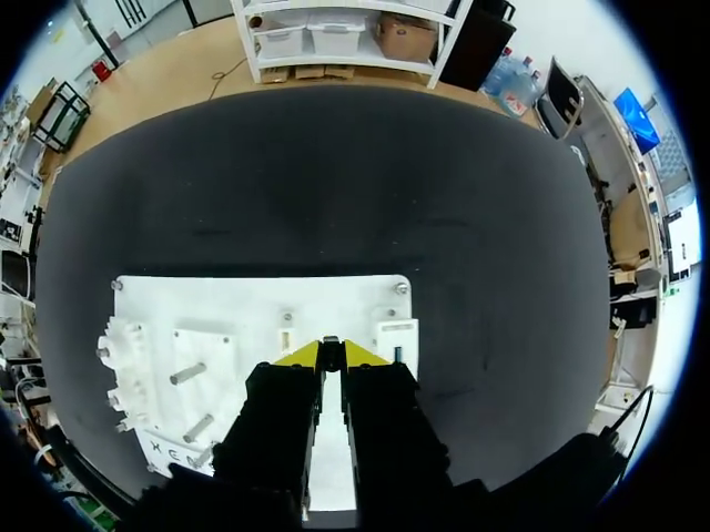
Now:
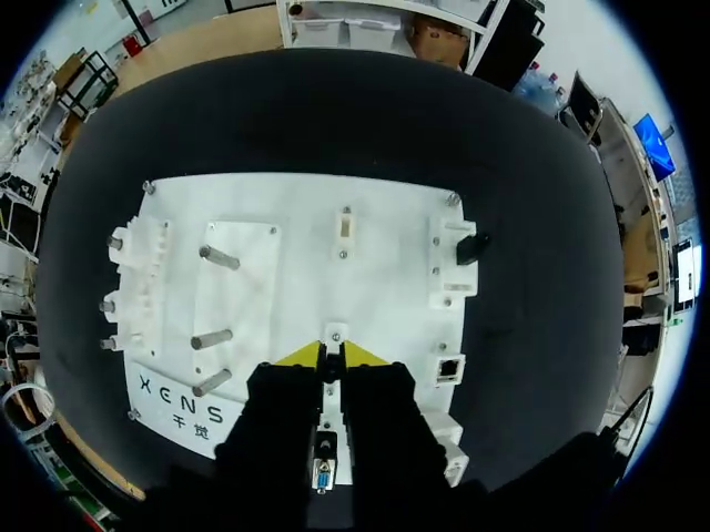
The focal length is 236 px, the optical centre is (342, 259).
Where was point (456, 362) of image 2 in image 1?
hidden
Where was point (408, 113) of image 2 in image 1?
[355, 175]
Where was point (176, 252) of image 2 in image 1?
[155, 350]
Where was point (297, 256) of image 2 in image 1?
[253, 359]
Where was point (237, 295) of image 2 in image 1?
[211, 391]
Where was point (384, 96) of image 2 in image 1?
[327, 156]
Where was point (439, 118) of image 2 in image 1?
[392, 172]
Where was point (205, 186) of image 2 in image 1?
[164, 289]
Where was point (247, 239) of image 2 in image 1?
[207, 347]
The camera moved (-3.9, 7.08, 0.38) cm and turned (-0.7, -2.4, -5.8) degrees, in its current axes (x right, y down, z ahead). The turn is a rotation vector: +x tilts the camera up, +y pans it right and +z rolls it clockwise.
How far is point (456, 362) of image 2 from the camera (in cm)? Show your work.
Same point in image 1: hidden, so can't triangulate
Depth by eye ≈ 13.5 cm
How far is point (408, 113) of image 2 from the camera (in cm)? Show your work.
Same point in image 1: (355, 175)
Lens distortion: too large to triangulate
Depth by eye ≈ 19.7 cm
